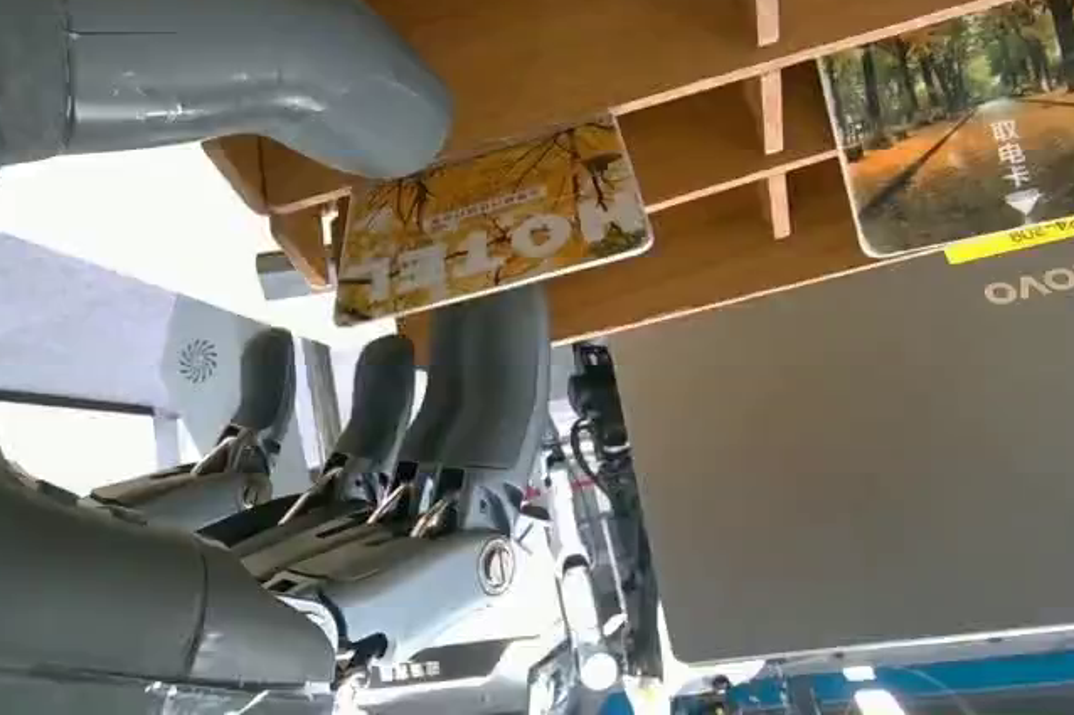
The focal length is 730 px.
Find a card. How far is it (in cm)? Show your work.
Location: (524, 214)
Opposite edges: (341, 262), (635, 182)
Span in the image = √((635 - 341)² + (262 - 182)²) = 305 px
True span ≈ 5.4 cm
Distance = focal length × true span / span in the image = 730 × 5.4 / 305 = 12.9 cm
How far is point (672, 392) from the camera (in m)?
0.339
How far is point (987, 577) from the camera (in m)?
0.257
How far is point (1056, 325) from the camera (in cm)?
28.4
